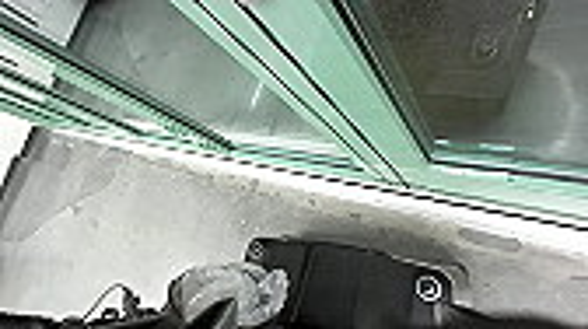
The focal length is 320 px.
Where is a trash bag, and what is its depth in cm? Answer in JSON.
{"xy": [236, 281], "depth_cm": 71.7}
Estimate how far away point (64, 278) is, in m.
2.065
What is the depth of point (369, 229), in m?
1.110
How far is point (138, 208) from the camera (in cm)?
191.5
